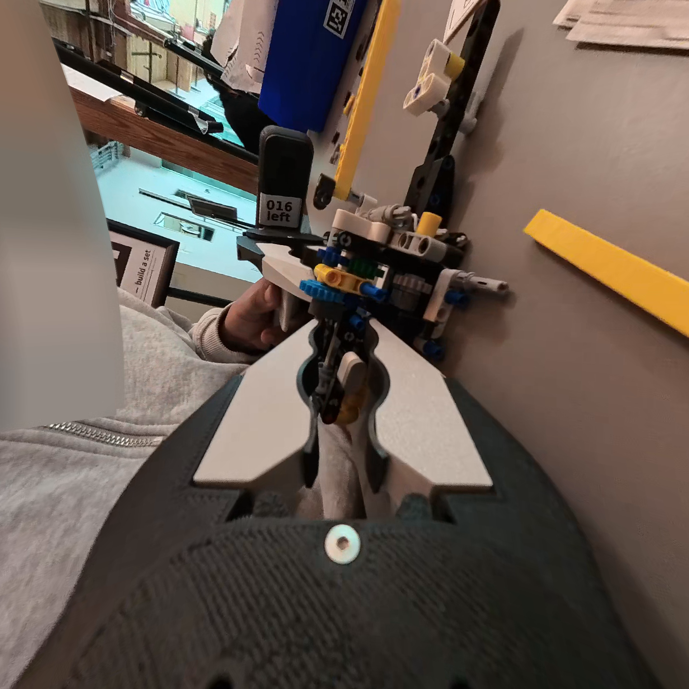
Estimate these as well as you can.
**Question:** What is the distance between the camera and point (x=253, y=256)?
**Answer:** 21.1 cm

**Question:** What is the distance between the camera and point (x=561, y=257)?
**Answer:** 9.1 cm

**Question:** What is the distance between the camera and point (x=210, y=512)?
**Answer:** 5.8 cm

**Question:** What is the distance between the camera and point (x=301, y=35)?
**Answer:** 38.5 cm

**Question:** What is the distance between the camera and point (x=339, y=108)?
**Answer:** 40.0 cm

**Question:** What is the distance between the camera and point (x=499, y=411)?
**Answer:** 10.0 cm

